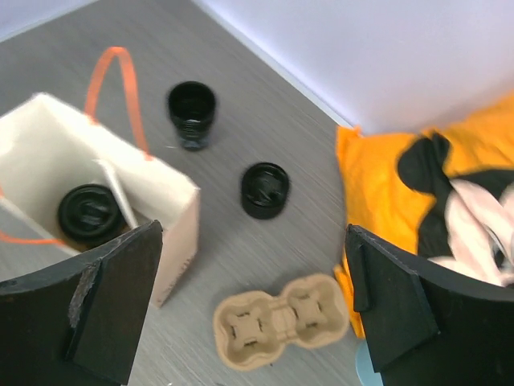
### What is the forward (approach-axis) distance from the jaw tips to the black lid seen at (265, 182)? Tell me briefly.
30.0 cm.

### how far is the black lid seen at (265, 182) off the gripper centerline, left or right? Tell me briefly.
Roughly 1.4 cm right.

